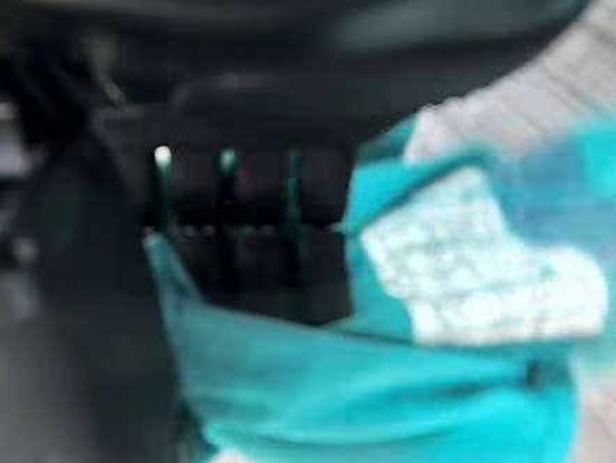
What depth does the camera see the point at 577,353 at?

around 18.3 centimetres

How far from the point at 206,434 is the point at 577,353?

around 15.0 centimetres

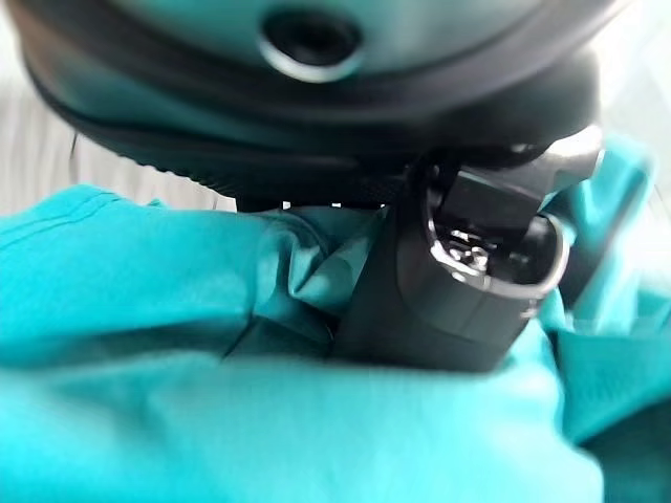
What depth does the camera see the point at 239,380 at?

around 7.6 centimetres

How far from the point at 156,446 is the point at 239,380?

around 2.0 centimetres

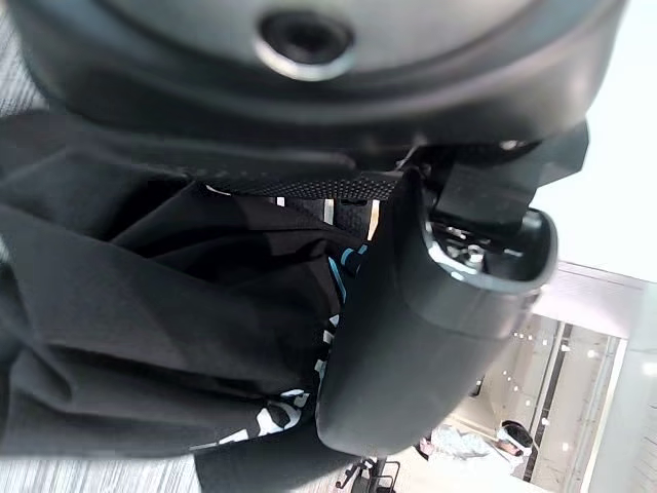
What depth does the camera see the point at 134,142 at?

around 6.0 centimetres

How far from the point at 303,378 is the point at 297,143?

around 8.0 centimetres

